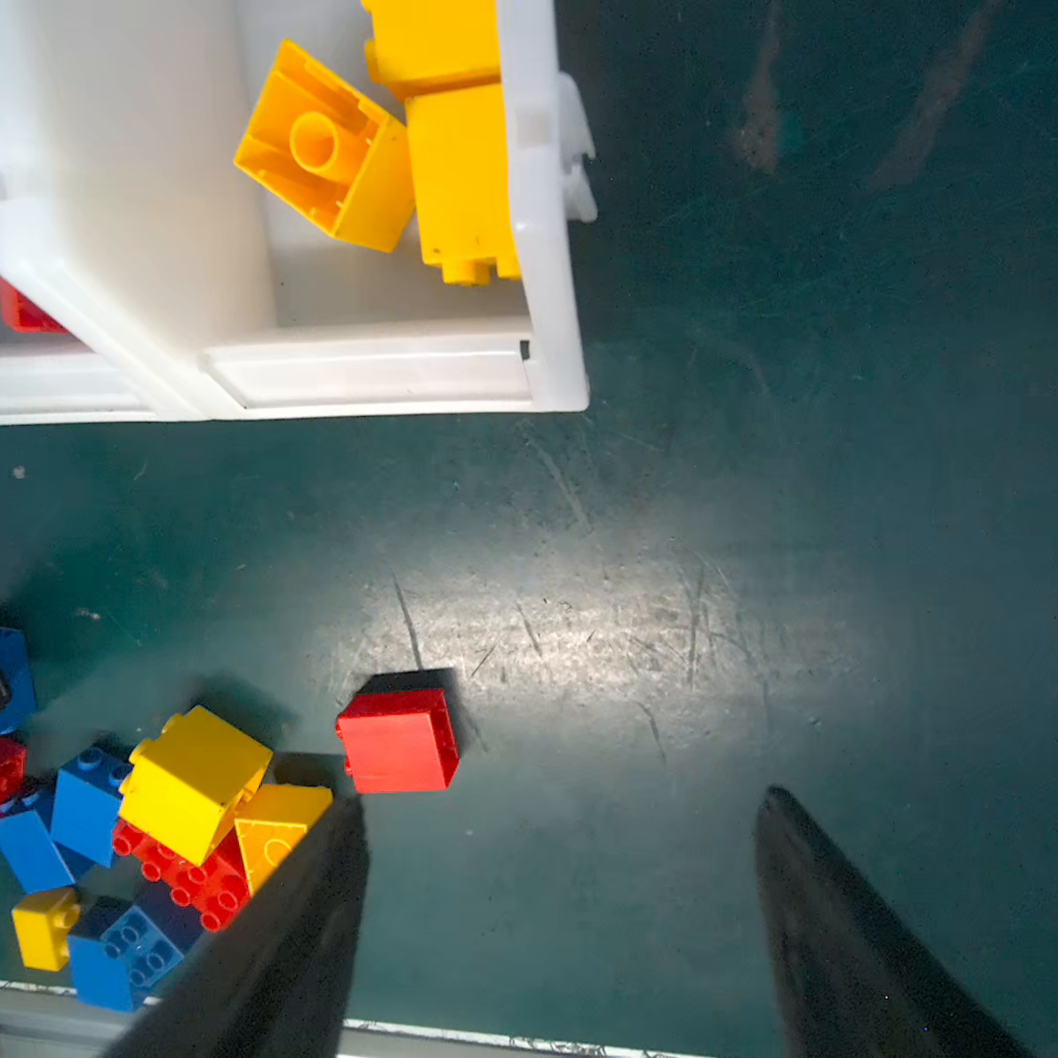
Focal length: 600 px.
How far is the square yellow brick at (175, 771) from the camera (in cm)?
22.8
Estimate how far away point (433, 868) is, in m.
0.254
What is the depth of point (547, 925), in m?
0.251
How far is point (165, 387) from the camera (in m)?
0.174
